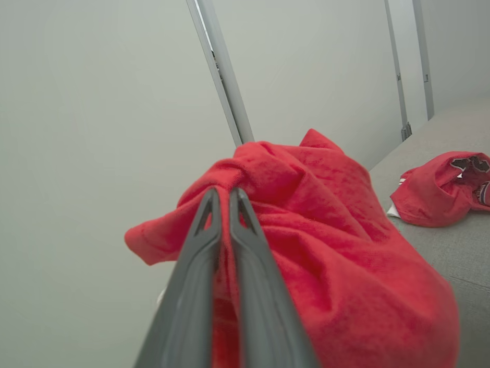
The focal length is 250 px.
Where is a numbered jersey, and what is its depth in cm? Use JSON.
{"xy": [451, 188], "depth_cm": 40.7}
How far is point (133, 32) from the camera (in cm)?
56.8
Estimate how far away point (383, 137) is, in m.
1.292
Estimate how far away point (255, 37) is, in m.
0.766
